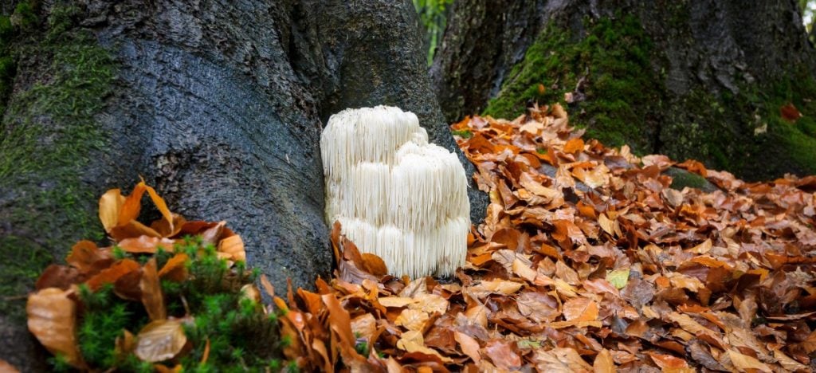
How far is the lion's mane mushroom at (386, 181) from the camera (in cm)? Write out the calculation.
Endpoints: (397, 106), (397, 277)
Real size ≈ 26.3 cm
Size in pixels = 277 − 106 = 171 px
Focal length ≈ 980 px
Depth = focal length × real size / size in pixels = 980 × 26.3 / 171 = 150.7 cm
